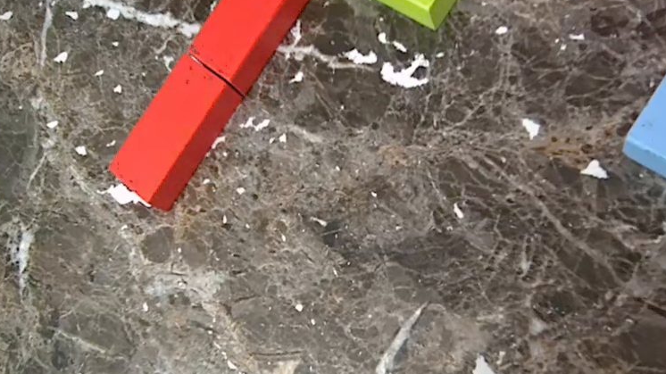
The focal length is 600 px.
<question>Does the red block at (194, 104) measure less than 2 centimetres from side to side? (Y/N)</question>
<answer>N</answer>
<question>Let me know the length of the red block at (194, 104).</question>
<answer>about 6.0 centimetres</answer>
